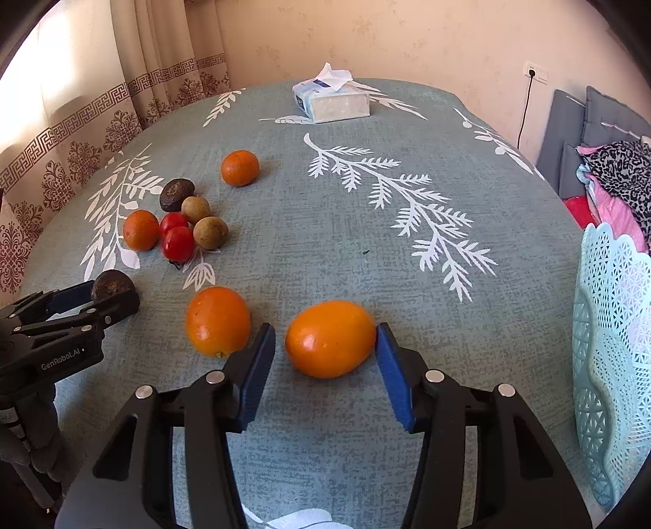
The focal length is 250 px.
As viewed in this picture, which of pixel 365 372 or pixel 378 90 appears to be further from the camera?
pixel 378 90

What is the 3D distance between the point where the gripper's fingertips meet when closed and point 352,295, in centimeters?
3.3

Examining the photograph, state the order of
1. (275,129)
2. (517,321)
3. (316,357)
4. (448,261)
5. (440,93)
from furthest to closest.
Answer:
(440,93), (275,129), (448,261), (517,321), (316,357)

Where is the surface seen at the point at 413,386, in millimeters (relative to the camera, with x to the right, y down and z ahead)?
(30, 39, 72)

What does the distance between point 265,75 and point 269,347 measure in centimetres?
122.8

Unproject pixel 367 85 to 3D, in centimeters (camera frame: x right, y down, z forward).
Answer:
(9.7, -38.8, 42.7)

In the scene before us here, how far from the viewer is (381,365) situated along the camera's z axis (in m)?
0.103

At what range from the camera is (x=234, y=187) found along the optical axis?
0.240 metres

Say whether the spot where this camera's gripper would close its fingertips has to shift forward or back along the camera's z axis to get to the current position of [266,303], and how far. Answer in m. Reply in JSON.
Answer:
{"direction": "forward", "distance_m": 0.023}

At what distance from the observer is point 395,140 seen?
0.275 meters

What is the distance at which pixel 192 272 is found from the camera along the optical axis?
0.174 metres

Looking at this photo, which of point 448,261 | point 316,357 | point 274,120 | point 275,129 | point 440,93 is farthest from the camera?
point 440,93

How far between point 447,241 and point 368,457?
152mm

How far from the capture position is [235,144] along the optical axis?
304 millimetres

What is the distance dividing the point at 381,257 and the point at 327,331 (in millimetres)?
79

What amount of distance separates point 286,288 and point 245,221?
8.1 cm

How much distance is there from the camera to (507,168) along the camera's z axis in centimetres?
22.3

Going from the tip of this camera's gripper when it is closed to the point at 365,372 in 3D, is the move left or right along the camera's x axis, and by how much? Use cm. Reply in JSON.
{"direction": "right", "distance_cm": 2.1}

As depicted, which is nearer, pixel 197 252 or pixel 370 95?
pixel 197 252

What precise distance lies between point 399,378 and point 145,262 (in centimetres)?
22.1

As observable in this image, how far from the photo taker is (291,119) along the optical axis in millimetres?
342

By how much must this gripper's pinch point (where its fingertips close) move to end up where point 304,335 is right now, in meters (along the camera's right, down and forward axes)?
(-0.009, -0.007, -0.023)

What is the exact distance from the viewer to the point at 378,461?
8.7 cm

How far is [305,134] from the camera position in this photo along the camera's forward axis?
296 mm

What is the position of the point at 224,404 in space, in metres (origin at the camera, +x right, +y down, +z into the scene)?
(-0.031, 0.044, 0.067)

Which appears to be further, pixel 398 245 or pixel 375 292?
pixel 398 245
